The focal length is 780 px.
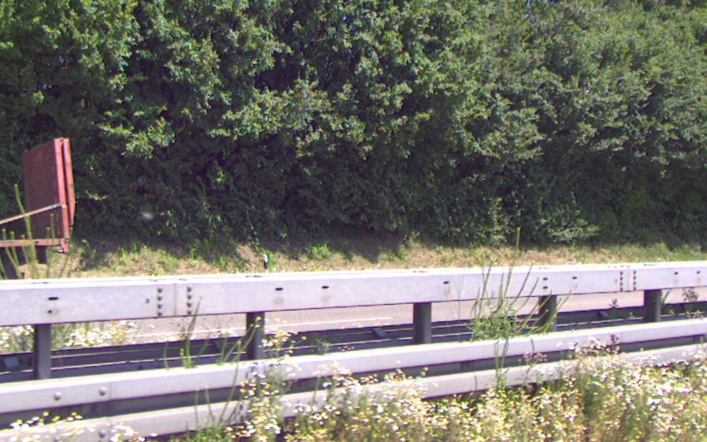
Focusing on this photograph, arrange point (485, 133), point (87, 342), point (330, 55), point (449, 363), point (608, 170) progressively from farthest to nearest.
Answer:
point (608, 170) > point (485, 133) > point (330, 55) > point (449, 363) > point (87, 342)

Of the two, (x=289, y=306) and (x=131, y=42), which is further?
(x=131, y=42)

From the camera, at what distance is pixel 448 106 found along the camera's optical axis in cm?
3324

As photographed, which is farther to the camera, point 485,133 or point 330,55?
point 485,133

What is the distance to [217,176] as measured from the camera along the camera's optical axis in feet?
96.5

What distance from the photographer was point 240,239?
30.4 metres

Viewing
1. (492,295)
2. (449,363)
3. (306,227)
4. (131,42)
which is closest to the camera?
(449,363)

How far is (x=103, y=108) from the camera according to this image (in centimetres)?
3055

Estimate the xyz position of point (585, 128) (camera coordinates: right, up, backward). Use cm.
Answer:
(1070, 424, -3938)

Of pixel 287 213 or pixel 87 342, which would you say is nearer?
pixel 87 342

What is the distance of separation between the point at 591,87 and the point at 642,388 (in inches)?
1525

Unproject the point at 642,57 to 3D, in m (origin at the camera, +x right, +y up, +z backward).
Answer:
(14.95, 8.35, -44.48)

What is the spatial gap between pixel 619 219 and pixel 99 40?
107 ft

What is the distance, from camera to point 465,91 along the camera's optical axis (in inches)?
1364

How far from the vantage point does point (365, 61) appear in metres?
30.0

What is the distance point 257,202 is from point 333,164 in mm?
3712

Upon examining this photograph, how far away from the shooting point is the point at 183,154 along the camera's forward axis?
29.0 meters

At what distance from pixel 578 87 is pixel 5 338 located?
39.1m

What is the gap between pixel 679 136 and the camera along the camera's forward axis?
46412 mm

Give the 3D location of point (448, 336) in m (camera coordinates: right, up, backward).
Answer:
(0.65, -0.78, -5.68)

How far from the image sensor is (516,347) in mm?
5475

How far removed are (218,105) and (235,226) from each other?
4921 millimetres

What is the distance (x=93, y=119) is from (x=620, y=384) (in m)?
23.0
